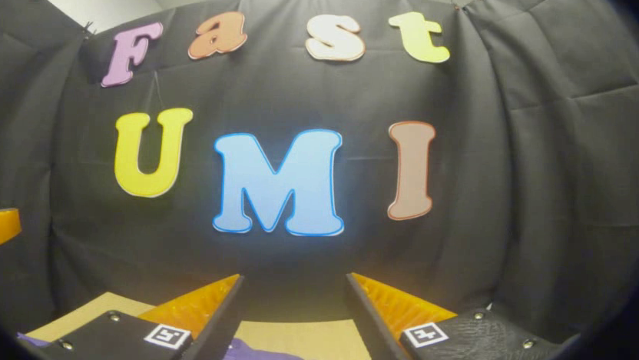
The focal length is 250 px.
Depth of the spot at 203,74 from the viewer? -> About 663 millimetres
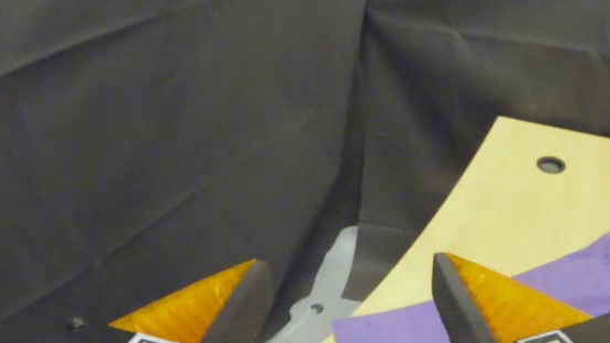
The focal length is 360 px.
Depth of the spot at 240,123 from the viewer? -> About 784 millimetres
